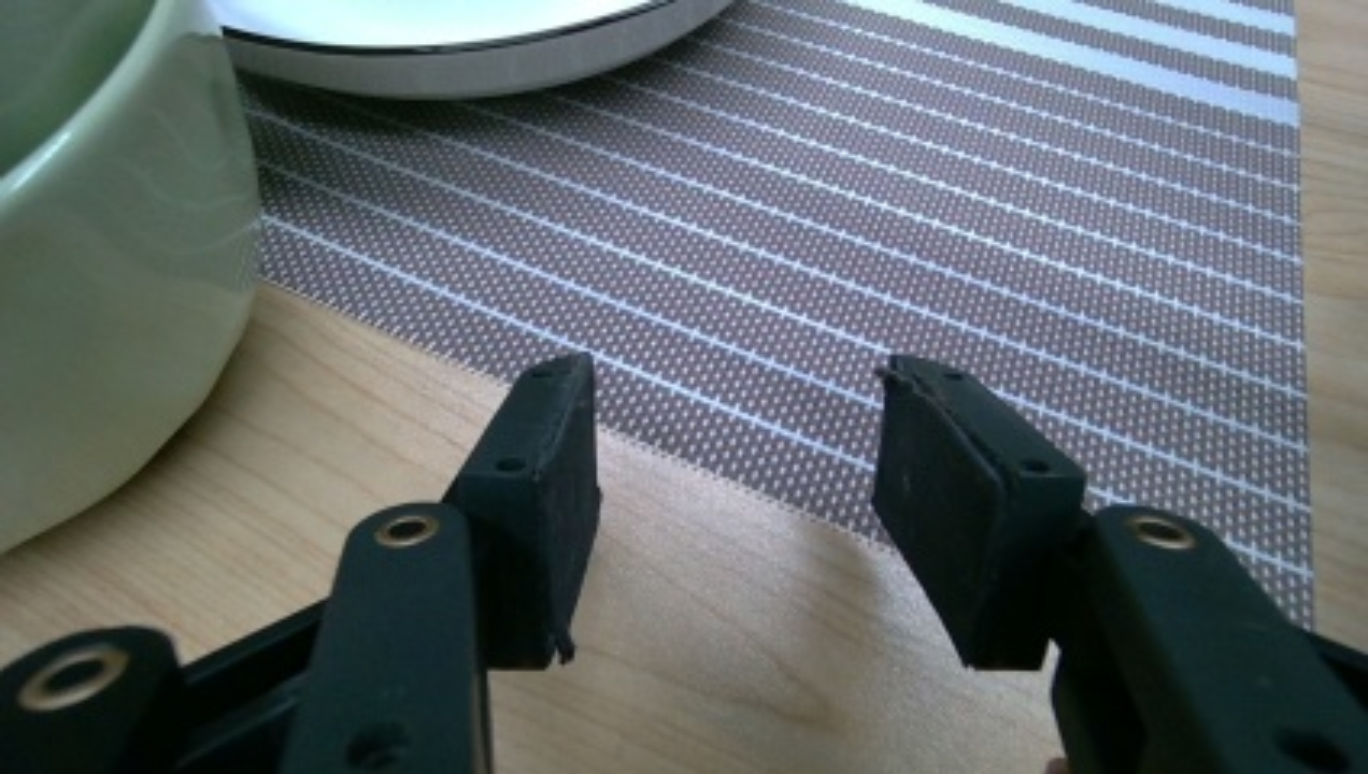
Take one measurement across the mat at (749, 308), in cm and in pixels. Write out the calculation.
True span: about 19.9 cm
Opposite edges: (324, 302), (1301, 316)
Span in pixels = sqrt((1301 - 324)^2 + (316 - 302)^2) = 977 px
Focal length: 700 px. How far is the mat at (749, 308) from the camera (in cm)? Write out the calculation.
Depth = focal length * true span / span in pixels = 700 * 19.9 / 977 = 14.3 cm
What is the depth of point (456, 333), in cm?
13.5
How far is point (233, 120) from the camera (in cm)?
9.8
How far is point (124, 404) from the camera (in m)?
0.093
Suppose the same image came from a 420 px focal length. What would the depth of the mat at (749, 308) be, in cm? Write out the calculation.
Depth = focal length * true span / span in pixels = 420 * 19.9 / 977 = 8.6 cm
